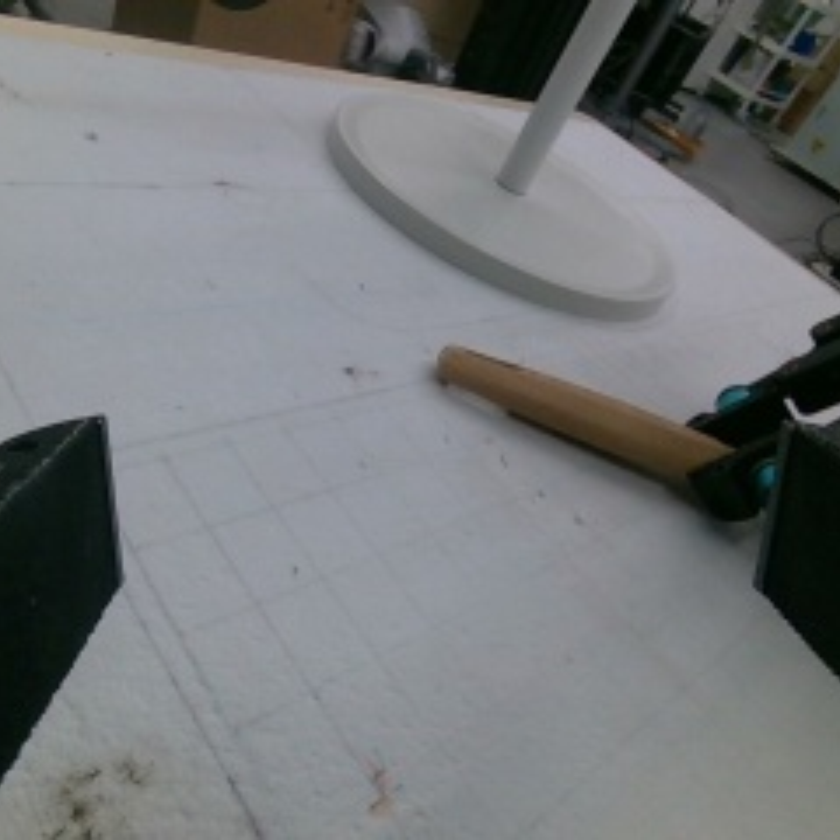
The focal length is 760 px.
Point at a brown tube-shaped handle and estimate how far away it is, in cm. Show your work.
Position in the image: (579, 411)
Edges: (439, 357), (698, 464)
Size in the image = sqrt((698 - 439)^2 + (464 - 357)^2) = 280 px
True size ≈ 10.2 cm
Depth = focal length * true size / size in the image = 760 * 10.2 / 280 = 27.7 cm
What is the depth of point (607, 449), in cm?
28.0
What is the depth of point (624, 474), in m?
0.278
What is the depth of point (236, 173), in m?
0.336
